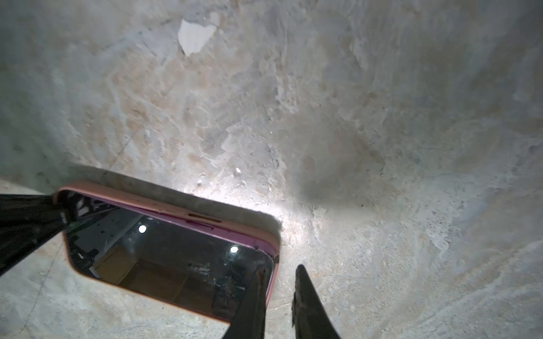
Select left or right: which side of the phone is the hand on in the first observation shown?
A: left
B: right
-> B
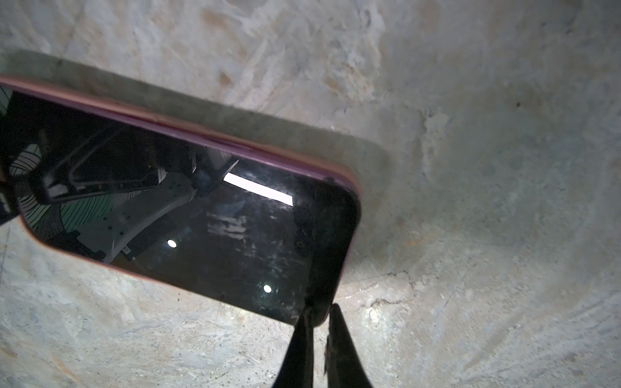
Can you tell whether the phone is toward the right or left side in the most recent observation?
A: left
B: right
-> A
